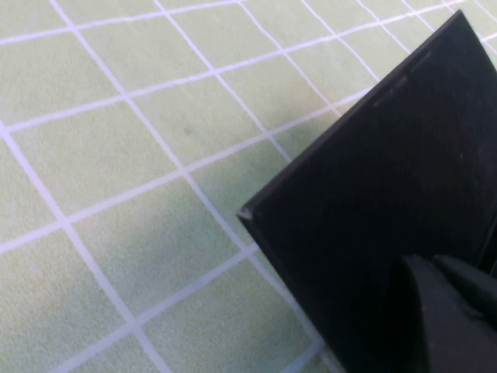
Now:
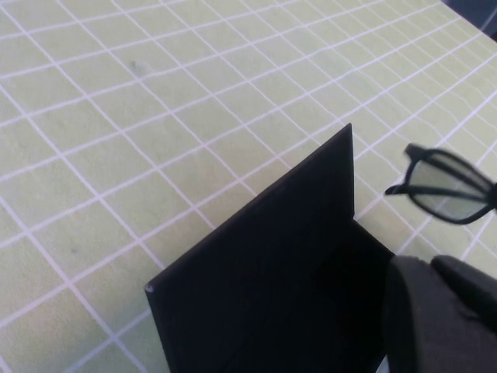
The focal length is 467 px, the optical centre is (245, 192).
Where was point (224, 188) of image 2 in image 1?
[365, 90]
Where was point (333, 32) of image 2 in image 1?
out of view
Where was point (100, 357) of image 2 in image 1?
[230, 276]
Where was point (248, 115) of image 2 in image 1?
[384, 13]
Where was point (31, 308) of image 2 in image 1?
[134, 194]
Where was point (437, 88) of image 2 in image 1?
out of view
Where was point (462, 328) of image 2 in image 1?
on the gripper
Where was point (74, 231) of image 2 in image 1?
[186, 106]
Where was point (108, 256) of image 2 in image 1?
[230, 146]
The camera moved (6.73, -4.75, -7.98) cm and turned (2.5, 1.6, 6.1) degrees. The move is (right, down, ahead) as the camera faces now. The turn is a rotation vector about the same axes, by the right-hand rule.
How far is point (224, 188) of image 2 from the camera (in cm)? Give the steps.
In image 1: (365, 90)
Lens distortion: small
With the camera's turn undone = (365, 90) rotated by (-2.5, -1.6, -6.1) degrees = (340, 100)
Disparity in x = 340 - 224 = 116 px
Pixels from centre = 340 - 245 = 95 px
Depth = (focal length · move right - pixels from centre · move ahead) / disparity = (467 · 6.73 - 95 · (-7.98)) / 116 = (3142.91 - (-758.1)) / 116 = 3901.01 / 116 = 33.6 cm
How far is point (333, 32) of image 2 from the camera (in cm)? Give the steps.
In image 1: out of view, so can't triangulate
Depth ≈ 54.0 cm
